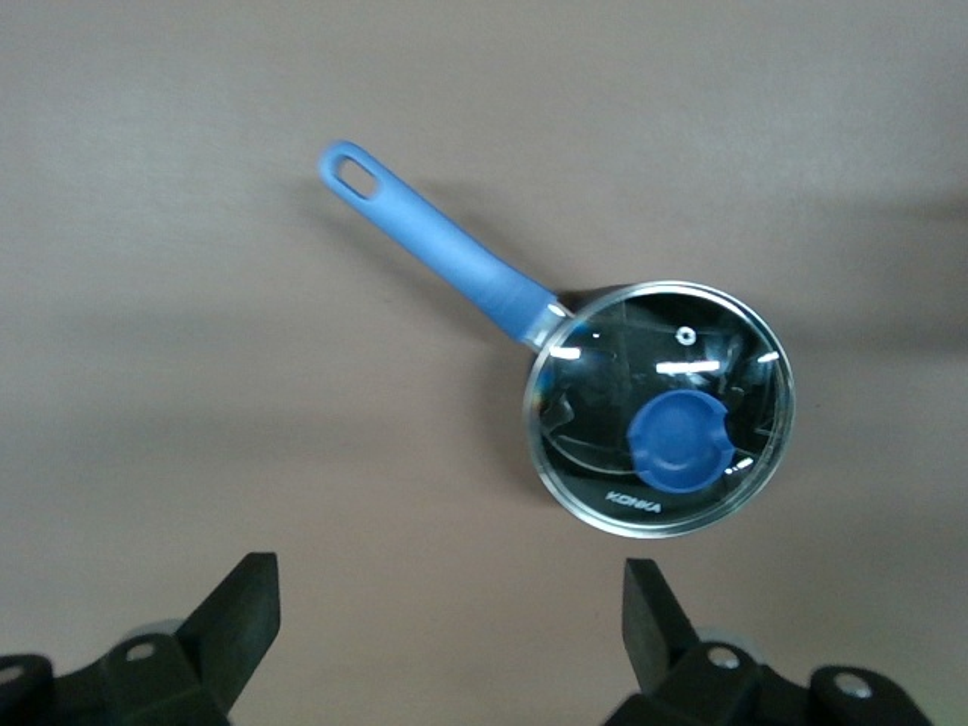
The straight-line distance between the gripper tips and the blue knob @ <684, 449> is 21.5 centimetres.
